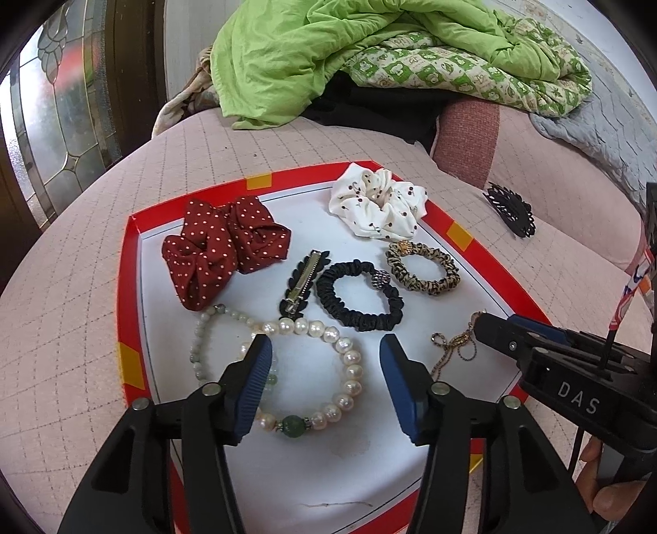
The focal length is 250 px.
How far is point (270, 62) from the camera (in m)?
0.29
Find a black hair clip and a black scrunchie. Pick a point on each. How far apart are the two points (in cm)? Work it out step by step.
Black hair clip: pixel (507, 203), depth ~ 29.5 cm
Black scrunchie: pixel (361, 321), depth ~ 15.0 cm
Difference across the image ~ 28.3 cm
Depth difference = 29.5 - 15.0 = 14.5 cm
Total distance = sqrt(difference across the image**2 + depth difference**2) = sqrt(28.3**2 + 14.5**2) = 31.8 cm
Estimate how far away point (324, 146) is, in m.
0.33
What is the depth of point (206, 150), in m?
0.31
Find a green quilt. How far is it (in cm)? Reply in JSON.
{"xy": [256, 63], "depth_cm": 29.3}
